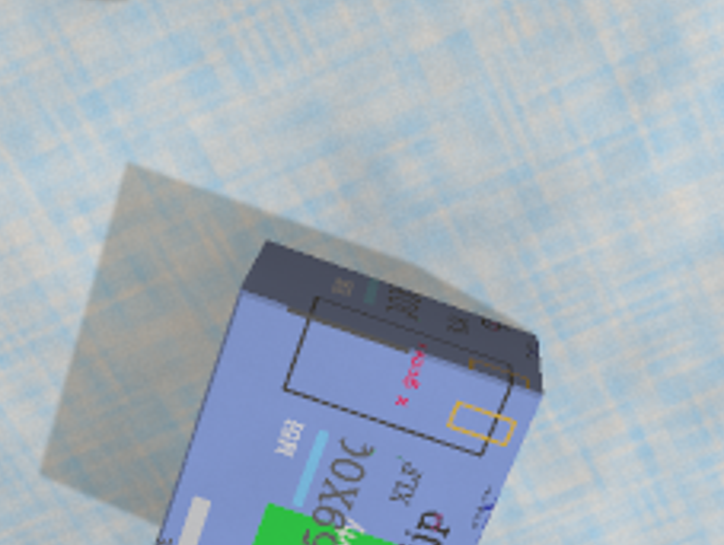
Estimate the true distance between the box located at column 342, row 466 and point column 706, row 482. Measure in m. Number only.
Answer:
0.086
What's the distance from my viewpoint to the box located at column 342, row 466 (m)? Number only.
Answer:
0.238
From the camera, how far is point column 480, row 186 (m)? Number only.
Answer:
0.248
What's the depth of point column 674, row 441 in this frame (m)? Number only.
Answer:
0.263
